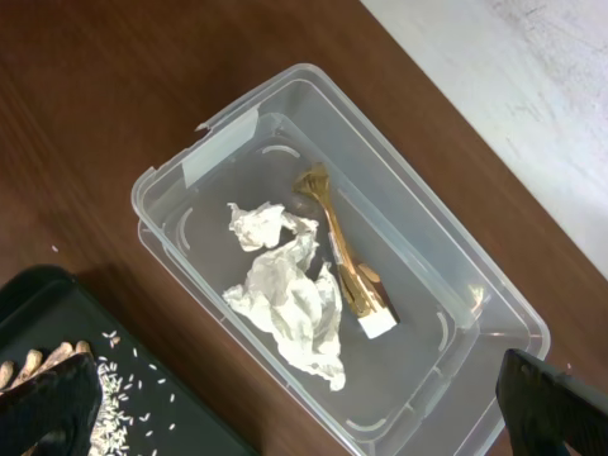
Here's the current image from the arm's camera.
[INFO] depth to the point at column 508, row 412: 0.092 meters
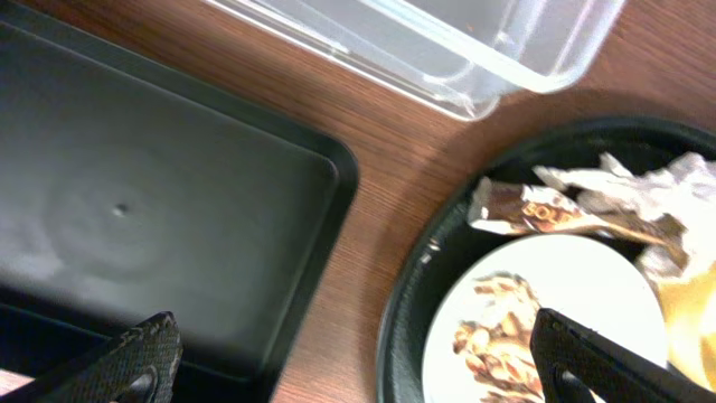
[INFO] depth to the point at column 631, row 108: 0.287 meters
